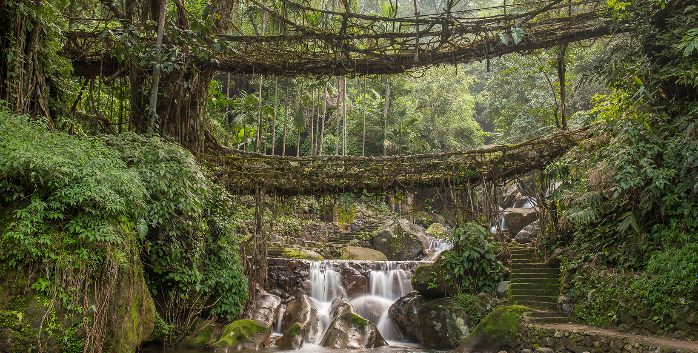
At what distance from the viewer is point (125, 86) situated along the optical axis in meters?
7.98

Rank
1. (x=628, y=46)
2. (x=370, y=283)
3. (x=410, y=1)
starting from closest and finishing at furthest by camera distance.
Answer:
1. (x=628, y=46)
2. (x=370, y=283)
3. (x=410, y=1)

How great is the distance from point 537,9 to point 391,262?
7.92 meters

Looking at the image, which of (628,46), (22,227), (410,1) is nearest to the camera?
(22,227)

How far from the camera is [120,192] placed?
4.91m

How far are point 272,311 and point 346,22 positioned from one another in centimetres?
648

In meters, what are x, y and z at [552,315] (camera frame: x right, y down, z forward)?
(3.58, 2.45, 7.22)

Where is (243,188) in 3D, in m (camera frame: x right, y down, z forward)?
(-2.42, 0.28, 9.45)

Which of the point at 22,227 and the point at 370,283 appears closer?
the point at 22,227

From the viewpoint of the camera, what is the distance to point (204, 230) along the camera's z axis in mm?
7715

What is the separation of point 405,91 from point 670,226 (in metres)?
18.7

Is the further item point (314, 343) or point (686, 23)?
point (314, 343)

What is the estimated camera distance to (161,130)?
24.7ft

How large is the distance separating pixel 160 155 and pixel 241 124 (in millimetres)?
8491

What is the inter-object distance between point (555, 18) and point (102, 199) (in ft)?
24.1

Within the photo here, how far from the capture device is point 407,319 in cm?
963

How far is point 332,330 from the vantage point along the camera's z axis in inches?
342

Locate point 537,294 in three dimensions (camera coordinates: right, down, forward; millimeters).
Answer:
(3623, 2272, 7895)

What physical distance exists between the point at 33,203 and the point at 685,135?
820cm

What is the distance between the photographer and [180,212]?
6793mm

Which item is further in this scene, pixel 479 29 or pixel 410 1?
pixel 410 1

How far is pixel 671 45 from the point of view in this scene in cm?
618

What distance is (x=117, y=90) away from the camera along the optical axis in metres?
8.22
